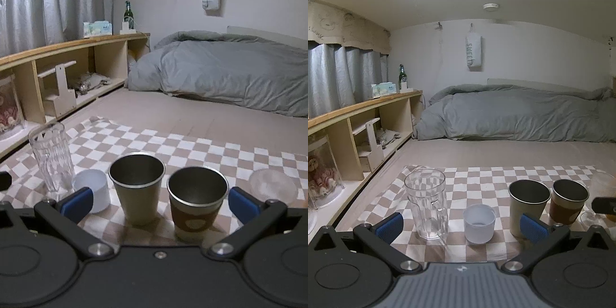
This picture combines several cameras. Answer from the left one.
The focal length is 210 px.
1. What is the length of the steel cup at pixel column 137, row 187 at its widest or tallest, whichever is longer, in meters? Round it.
Roughly 0.12 m.
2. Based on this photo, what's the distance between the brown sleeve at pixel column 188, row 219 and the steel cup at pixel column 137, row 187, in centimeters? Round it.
Estimated: 8 cm.
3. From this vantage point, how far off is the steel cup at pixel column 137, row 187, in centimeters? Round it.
28 cm or so.
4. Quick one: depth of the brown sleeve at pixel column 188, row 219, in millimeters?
264 mm from the camera.
